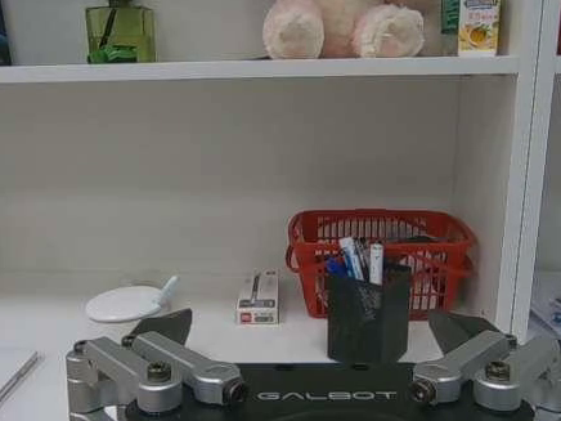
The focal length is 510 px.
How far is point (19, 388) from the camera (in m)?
0.555
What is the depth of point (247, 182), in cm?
83.5
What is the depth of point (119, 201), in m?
0.861
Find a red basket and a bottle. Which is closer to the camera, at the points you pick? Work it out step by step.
Red basket: at (439, 263), depth: about 65.5 cm
Bottle: at (121, 27), depth: about 75.2 cm
Depths: 65.5 < 75.2
Closer to the camera: red basket
